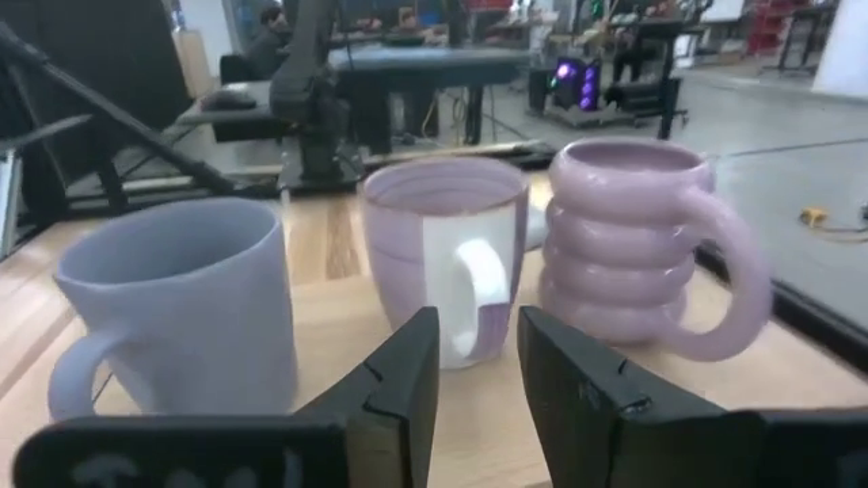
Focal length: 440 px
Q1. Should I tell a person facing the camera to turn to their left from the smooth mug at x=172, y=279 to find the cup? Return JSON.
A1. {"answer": "yes"}

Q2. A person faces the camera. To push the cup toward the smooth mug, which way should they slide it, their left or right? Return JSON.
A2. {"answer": "right"}

